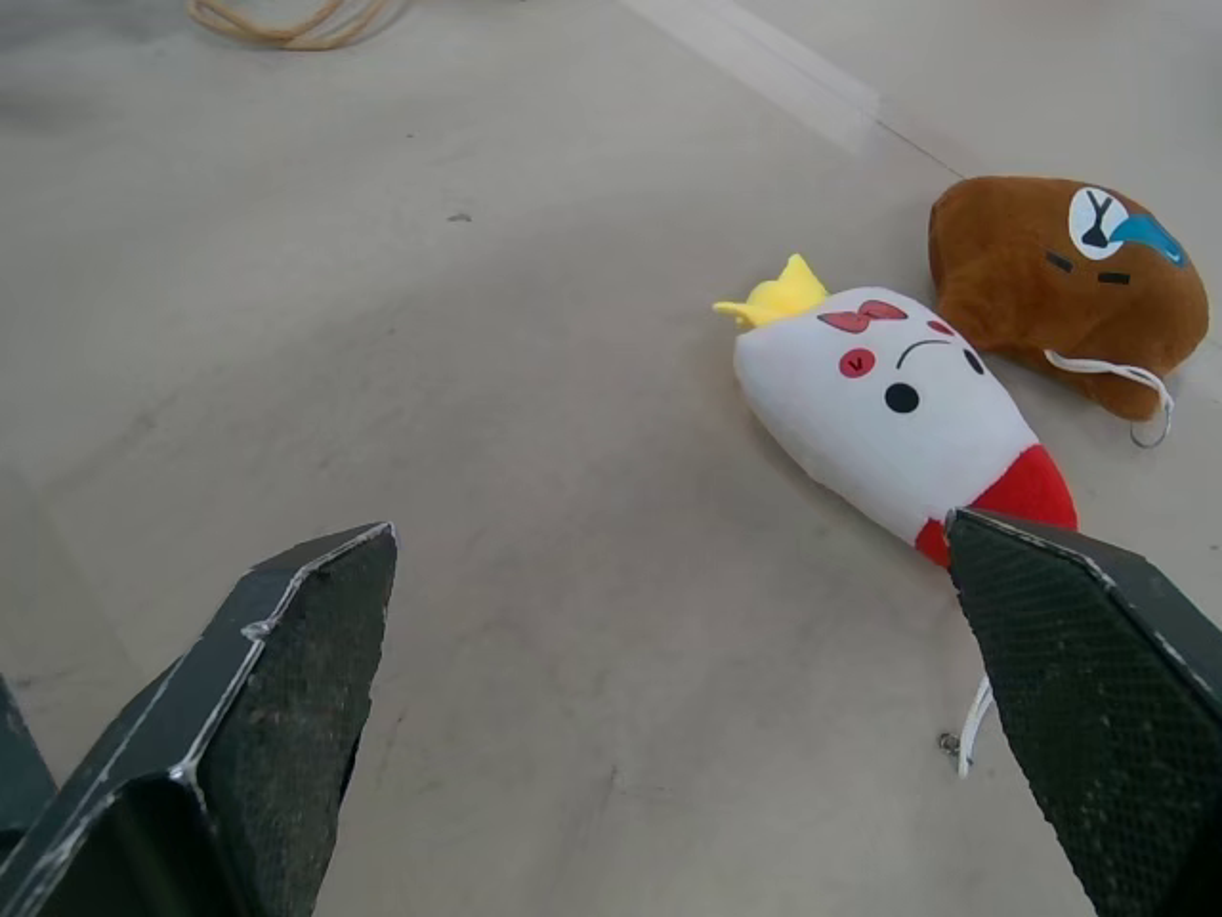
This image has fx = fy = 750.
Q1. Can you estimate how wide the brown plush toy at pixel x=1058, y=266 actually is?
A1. Roughly 6.6 cm.

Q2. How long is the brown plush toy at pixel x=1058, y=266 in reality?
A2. Roughly 9.4 cm.

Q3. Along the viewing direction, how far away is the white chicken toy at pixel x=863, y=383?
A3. Roughly 20.4 cm.

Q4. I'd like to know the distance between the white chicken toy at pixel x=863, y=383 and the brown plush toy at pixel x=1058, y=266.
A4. Roughly 9.5 cm.

